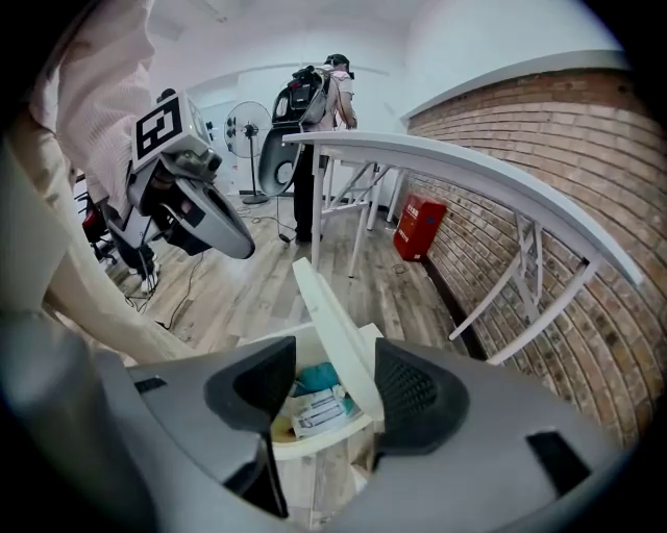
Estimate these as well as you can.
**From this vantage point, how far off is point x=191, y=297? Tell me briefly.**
Point x=191, y=297 is at a depth of 74.1 centimeters.

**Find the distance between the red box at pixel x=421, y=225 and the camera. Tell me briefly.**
In camera coordinates, the red box at pixel x=421, y=225 has a depth of 112.1 centimeters.

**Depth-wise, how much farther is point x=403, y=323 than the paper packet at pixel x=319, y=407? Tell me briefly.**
Point x=403, y=323 sits deeper in the scene than the paper packet at pixel x=319, y=407, by 42.3 centimeters.

